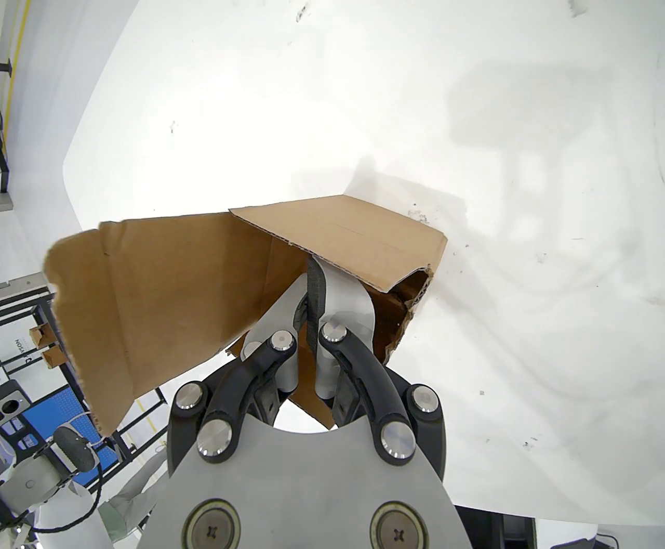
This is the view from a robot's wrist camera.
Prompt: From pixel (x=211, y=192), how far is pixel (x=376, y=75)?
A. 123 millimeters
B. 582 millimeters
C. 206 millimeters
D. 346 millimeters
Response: C

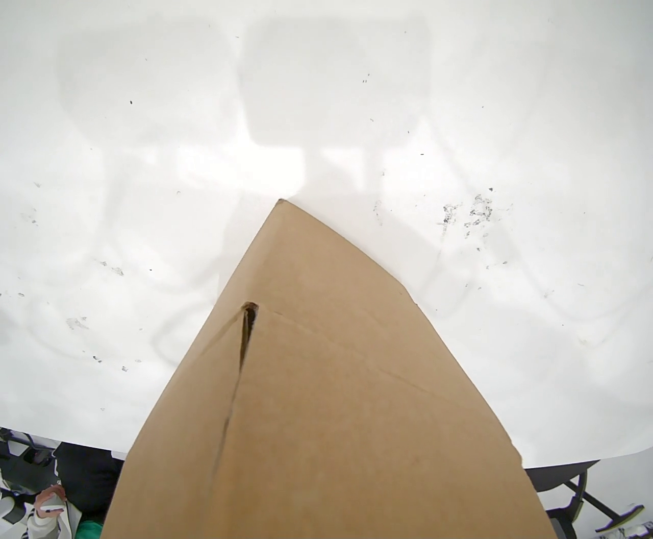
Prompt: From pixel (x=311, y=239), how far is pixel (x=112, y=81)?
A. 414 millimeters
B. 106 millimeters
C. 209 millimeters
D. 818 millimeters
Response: B

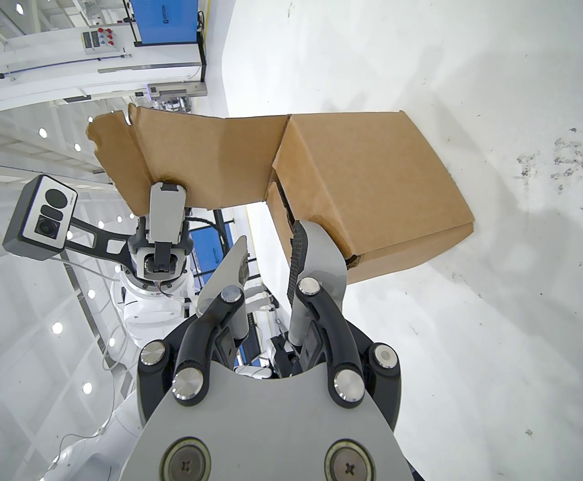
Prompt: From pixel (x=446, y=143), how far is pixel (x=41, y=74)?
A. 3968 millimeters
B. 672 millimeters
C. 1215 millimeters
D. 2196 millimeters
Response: A

